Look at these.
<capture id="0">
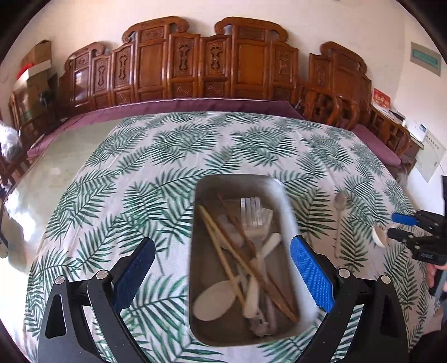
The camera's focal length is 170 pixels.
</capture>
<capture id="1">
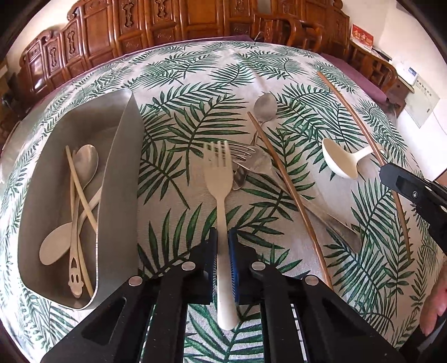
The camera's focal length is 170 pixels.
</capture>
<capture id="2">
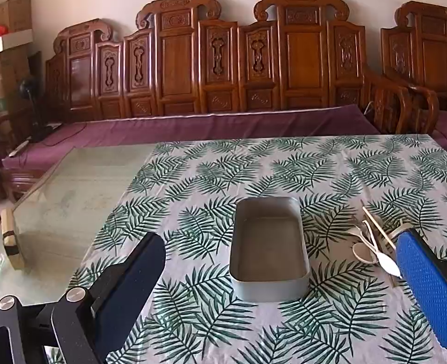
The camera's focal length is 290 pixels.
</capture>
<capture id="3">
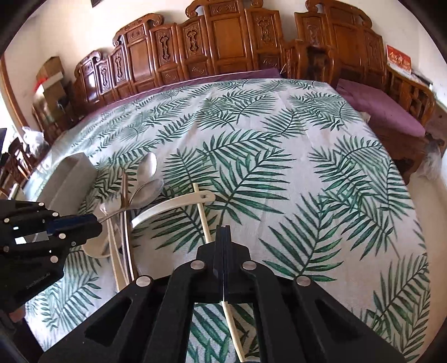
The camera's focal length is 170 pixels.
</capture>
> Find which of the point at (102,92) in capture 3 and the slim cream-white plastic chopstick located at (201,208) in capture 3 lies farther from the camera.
It would be the point at (102,92) in capture 3.
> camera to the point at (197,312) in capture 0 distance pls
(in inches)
Close to 5 inches.
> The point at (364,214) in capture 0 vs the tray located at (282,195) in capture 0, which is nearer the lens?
The closer one is the tray located at (282,195) in capture 0.
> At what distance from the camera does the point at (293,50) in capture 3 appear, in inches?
19 inches or so.
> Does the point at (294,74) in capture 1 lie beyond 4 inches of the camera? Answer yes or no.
Yes.
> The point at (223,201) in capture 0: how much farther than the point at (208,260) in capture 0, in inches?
About 2 inches.
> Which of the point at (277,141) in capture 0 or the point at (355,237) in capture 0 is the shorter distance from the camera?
That's the point at (355,237) in capture 0.
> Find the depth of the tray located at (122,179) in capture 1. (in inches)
The tray located at (122,179) in capture 1 sits about 5 inches away.
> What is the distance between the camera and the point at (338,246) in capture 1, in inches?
That's 5 inches.
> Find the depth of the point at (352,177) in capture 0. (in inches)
About 14 inches from the camera.
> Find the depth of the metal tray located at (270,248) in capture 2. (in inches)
It's about 20 inches away.
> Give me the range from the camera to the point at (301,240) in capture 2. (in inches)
I'd estimate 20 inches.
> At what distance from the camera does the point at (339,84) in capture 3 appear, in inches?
23 inches from the camera.
